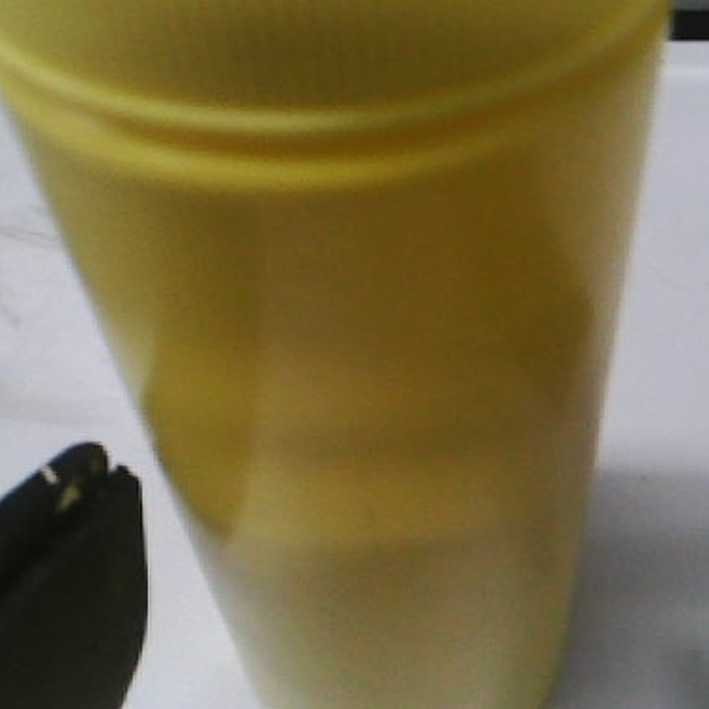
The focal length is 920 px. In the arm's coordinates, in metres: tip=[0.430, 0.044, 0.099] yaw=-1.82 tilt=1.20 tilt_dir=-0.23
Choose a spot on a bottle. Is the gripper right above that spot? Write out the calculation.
Bottle: at (360, 292)
Going straight down, the gripper lands at: (444, 624)
Offset right in the image ≈ -0.005 m
Offset up in the image ≈ -0.010 m (as if seen from straight overhead; perspective puts the point's pixel above the landing spot)
Image right, in the arm's axes = (cos(yaw), sin(yaw)) = (cos(-1.82), sin(-1.82)) = (-0.247, -0.969)
Image up, in the arm's axes = (-sin(yaw), cos(yaw)) = (0.969, -0.247)
Move = offset right × image right + offset up × image up = -0.005 × (-0.247, -0.969) + (-0.010) × (0.969, -0.247) = (-0.008, 0.007) m
Target = tip + move = (0.430, 0.044) + (-0.008, 0.007) = (0.422, 0.051) m
Distance to move = √((-0.008)² + 0.007²) = 0.011 m
Lined up (within 0.02 m)? 0.011 < 0.02, so yes
